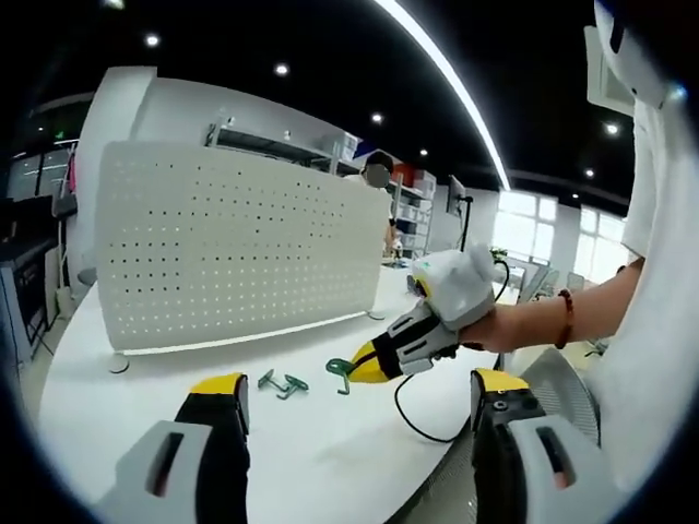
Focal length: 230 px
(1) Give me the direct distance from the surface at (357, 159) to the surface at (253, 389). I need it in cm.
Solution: around 402.5 centimetres
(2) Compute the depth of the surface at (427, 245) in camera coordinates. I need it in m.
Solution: around 5.082 metres
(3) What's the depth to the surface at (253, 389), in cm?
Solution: around 30.5 centimetres
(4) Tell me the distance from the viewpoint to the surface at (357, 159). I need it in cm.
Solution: around 374.5 centimetres
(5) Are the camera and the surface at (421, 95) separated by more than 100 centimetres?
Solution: yep
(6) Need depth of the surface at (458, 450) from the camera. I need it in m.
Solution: around 0.233 metres
